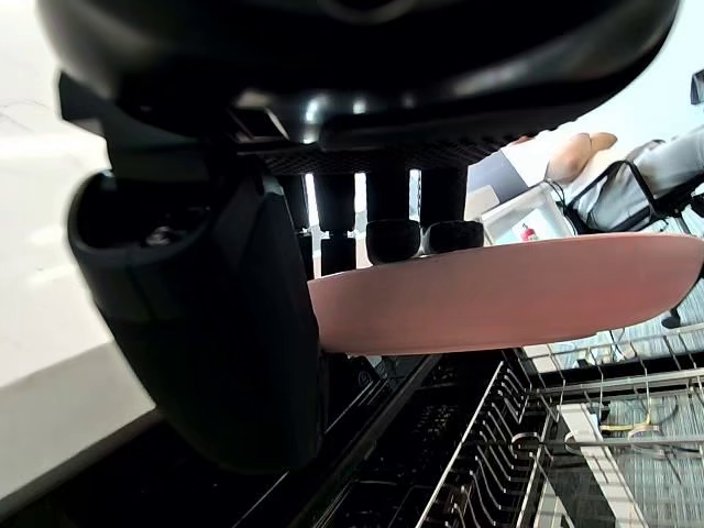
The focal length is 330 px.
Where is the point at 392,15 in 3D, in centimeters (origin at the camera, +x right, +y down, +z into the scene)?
(0.4, -3.1, 4.1)

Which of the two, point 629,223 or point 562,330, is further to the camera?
point 629,223

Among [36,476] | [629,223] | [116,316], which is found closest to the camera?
[116,316]

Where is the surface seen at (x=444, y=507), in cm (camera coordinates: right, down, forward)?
(8.6, 23.7, 32.9)

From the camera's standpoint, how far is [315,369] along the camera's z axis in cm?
7.5

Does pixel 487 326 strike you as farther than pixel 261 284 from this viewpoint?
Yes

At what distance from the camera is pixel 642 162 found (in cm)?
116.5

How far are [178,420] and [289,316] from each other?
0.086ft

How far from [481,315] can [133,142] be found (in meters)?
0.08

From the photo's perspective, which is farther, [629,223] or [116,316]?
[629,223]

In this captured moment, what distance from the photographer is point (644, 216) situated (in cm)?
115.7

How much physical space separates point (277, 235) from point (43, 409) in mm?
179

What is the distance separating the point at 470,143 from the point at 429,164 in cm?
2.1

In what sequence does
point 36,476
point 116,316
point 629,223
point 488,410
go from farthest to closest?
point 629,223 → point 488,410 → point 36,476 → point 116,316

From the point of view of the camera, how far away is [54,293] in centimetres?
20.9

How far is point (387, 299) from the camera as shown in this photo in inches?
3.70

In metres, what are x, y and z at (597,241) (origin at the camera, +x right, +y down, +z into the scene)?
(0.064, -0.007, 0.088)

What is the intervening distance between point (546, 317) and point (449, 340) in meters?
0.03

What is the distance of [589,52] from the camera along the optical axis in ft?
0.14

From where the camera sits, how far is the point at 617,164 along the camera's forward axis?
1.20 m

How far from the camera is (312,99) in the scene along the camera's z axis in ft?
0.16

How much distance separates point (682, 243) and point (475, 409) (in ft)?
1.33

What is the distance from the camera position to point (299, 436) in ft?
0.23
